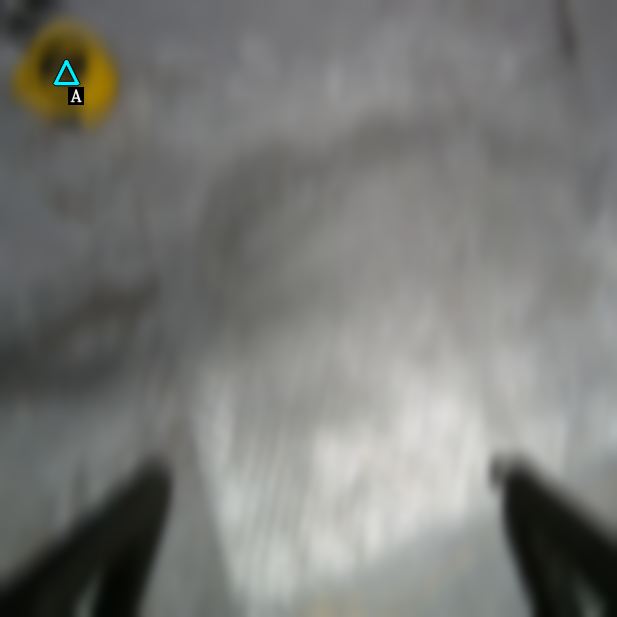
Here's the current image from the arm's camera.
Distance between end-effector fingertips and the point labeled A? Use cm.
Roughly 31.6 cm.
